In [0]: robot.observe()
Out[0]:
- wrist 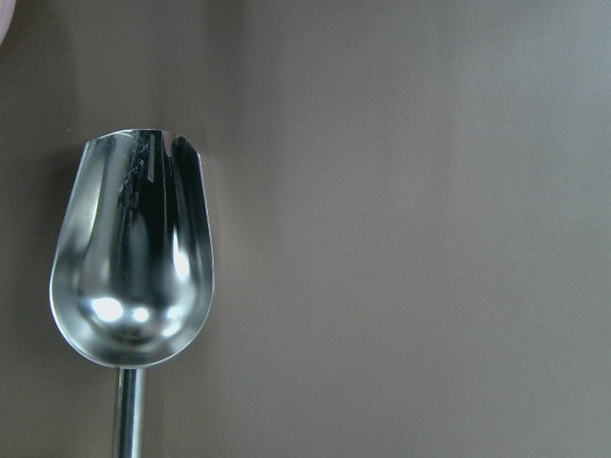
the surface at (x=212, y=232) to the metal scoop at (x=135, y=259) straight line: 2 in
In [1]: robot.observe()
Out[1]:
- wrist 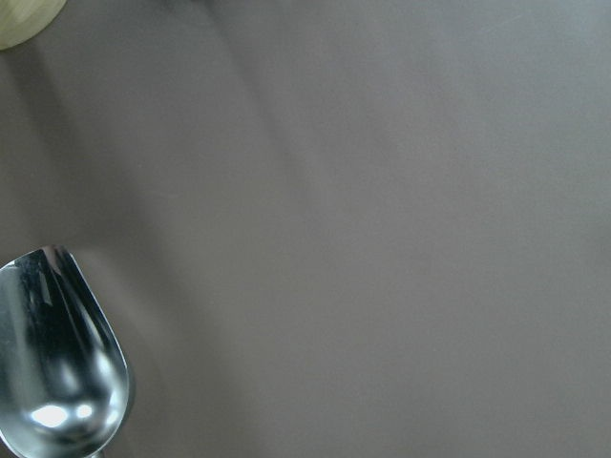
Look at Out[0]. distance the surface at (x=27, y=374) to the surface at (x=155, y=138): 8 in
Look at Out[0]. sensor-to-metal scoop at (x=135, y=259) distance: 11 in
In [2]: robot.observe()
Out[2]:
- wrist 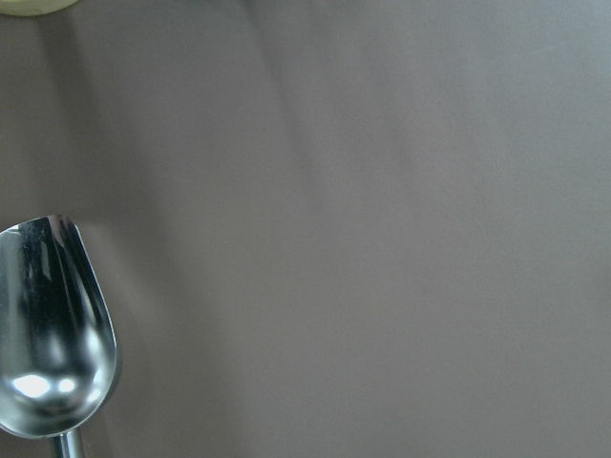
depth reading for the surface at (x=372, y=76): 13 in
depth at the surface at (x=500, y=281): 13 in
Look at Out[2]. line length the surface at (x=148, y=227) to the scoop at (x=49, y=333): 4 in
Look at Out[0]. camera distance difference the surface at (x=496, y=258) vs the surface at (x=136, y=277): 2 in
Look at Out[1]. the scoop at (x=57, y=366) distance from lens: 12 in
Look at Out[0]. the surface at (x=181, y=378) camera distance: 13 in
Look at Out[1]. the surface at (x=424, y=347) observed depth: 13 in
